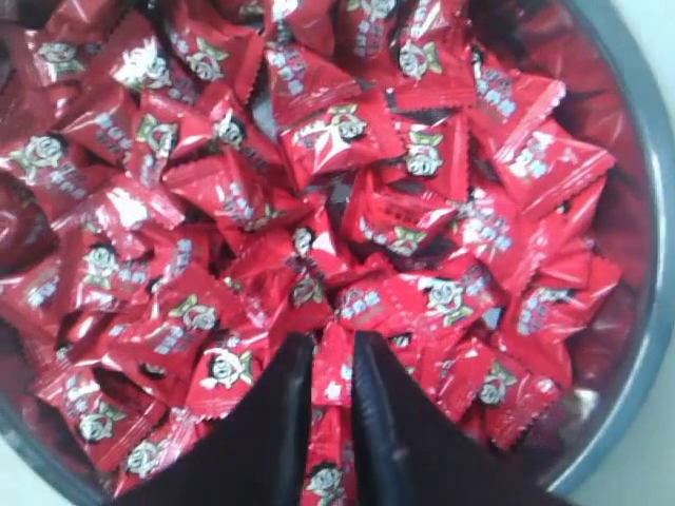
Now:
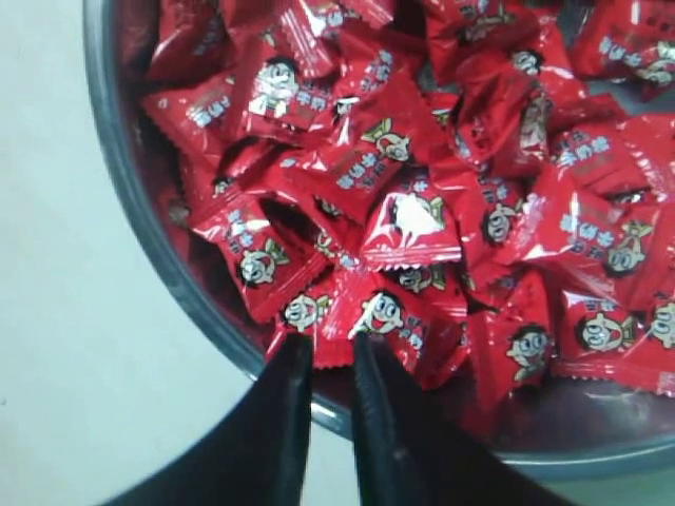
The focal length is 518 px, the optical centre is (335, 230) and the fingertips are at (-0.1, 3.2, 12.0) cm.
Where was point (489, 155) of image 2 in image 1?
[273, 324]
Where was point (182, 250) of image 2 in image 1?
[26, 416]
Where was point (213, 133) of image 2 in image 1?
[48, 308]
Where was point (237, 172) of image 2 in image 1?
[76, 337]
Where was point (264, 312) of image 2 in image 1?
[108, 463]
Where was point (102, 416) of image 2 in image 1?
out of view
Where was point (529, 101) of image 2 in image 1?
[296, 283]
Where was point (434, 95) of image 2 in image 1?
[227, 274]
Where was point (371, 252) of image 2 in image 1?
[196, 402]
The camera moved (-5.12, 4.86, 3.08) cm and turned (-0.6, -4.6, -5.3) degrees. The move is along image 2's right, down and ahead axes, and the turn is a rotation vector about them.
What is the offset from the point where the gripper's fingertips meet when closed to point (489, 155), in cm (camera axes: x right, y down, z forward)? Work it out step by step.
Match in image 1: (273, 324)
Lens distortion: small
With the camera's turn undone = (273, 324) rotated by (0.6, 4.6, 5.3) degrees = (307, 314)
Parallax in x = 307 - 489 = -182 px
Pixels from centre = 307 - 335 = -28 px
Depth = (focal length * move right - pixels from centre * move ahead) / parallax = (518 * (-5.12) - (-28) * 3.08) / (-182) = (-2652.16 - (-86.24)) / (-182) = -2565.92 / (-182) = 14.1 cm
Right of the camera = (x - centre x) * depth / focal length = (489 - 335) * 14.1 / 518 = 4.2 cm
Down from the camera = (y - centre y) * depth / focal length = (155 - 230) * 14.1 / 518 = -2.0 cm
From the fingertips = (right, down, depth) - fingertips = (4.2, -2.0, 14.1) - (-0.1, 3.2, 12.0) = (4.3, -5.2, 2.1) cm
Between the fingers? no
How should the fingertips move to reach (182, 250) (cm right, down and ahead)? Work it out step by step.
Match in image 1: (26, 416)
Lens distortion: small
With the camera's turn undone = (26, 416) rotated by (0.6, 4.6, 5.3) degrees = (66, 376)
Parallax in y = 376 - 250 = 126 px
Pixels from centre = 376 - 230 = 146 px
Depth = (focal length * move down - pixels from centre * move ahead) / parallax = (518 * 4.86 - 146 * 3.08) / 126 = (2517.48 - 449.68) / 126 = 2067.8 / 126 = 16.4 cm
Right of the camera = (x - centre x) * depth / focal length = (182 - 335) * 16.4 / 518 = -4.8 cm
Down from the camera = (y - centre y) * depth / focal length = (250 - 230) * 16.4 / 518 = 0.6 cm
From the fingertips = (right, down, depth) - fingertips = (-4.8, 0.6, 16.4) - (-0.1, 3.2, 12.0) = (-4.7, -2.6, 4.4) cm
Between the fingers? no
